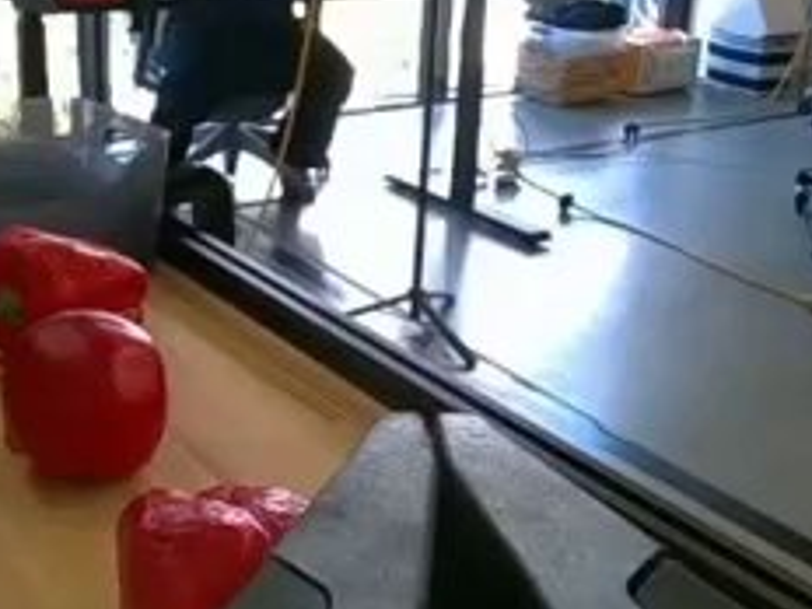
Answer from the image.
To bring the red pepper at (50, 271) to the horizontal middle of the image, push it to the right.
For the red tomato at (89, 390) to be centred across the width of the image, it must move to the right.
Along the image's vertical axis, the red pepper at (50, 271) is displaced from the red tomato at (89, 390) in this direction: up.
